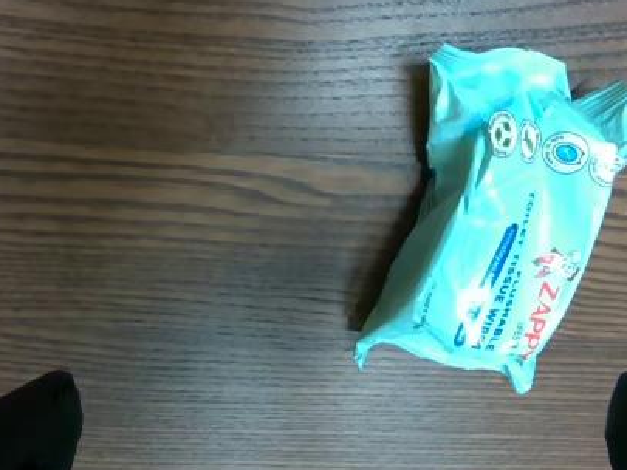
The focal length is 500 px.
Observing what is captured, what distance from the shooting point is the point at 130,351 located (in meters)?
0.209

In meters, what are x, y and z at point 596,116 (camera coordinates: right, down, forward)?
(0.095, -0.040, 0.163)

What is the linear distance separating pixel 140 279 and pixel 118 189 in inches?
1.42

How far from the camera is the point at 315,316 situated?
20.8cm

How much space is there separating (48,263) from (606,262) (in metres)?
0.225

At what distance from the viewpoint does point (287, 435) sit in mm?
227

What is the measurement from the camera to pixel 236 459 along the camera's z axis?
0.230 metres

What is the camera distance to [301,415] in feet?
0.734

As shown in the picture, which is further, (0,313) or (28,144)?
(0,313)

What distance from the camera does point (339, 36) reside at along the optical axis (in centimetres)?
17.3

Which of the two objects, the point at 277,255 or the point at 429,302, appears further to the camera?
the point at 277,255

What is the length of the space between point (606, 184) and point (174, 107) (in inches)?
5.91

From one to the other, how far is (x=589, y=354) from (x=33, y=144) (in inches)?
9.59

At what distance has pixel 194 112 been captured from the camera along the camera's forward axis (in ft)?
0.588

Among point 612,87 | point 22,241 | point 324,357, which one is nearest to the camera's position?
point 612,87

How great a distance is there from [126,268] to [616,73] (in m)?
0.201

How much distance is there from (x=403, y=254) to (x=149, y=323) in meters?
0.105

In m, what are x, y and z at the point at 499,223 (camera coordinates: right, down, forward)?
(0.062, -0.004, 0.164)

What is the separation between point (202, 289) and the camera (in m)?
0.202

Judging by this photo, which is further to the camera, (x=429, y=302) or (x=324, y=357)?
(x=324, y=357)

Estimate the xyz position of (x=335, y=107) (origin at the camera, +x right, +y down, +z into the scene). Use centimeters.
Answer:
(0.8, -4.6, 18.1)

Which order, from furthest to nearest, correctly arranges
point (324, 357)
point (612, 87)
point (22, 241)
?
point (324, 357), point (22, 241), point (612, 87)

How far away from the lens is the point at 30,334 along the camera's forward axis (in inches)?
8.04
